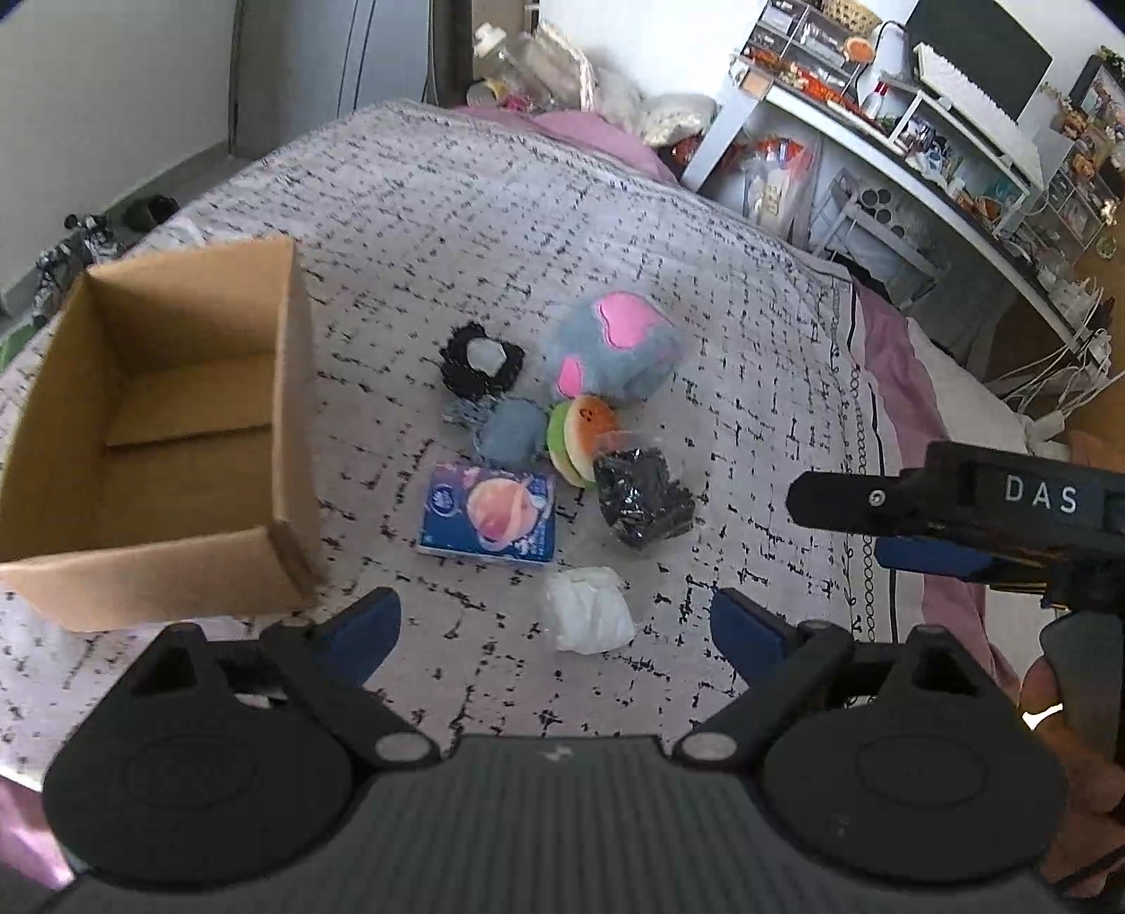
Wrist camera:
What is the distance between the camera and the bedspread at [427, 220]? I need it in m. Maybe 0.47 metres.
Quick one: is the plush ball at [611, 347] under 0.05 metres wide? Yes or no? No
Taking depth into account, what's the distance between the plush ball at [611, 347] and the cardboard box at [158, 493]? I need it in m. Just about 0.30 metres.
